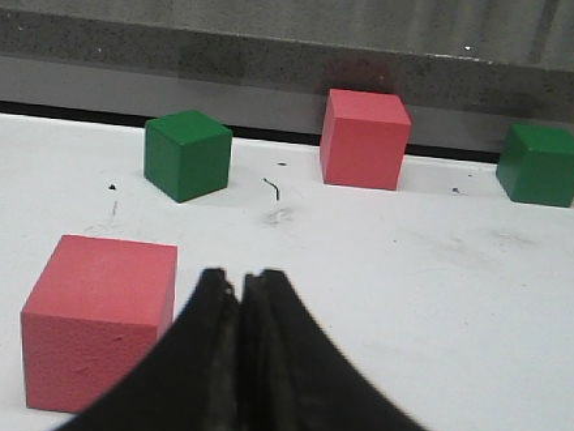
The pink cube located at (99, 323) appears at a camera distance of 10.8 inches.
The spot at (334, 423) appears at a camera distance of 2.9 inches.
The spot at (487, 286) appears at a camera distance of 17.2 inches.
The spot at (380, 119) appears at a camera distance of 19.6 inches.
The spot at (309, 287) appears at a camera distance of 16.1 inches.
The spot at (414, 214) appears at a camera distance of 19.8 inches.
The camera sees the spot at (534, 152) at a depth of 20.3 inches.
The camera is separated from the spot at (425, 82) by 21.8 inches.
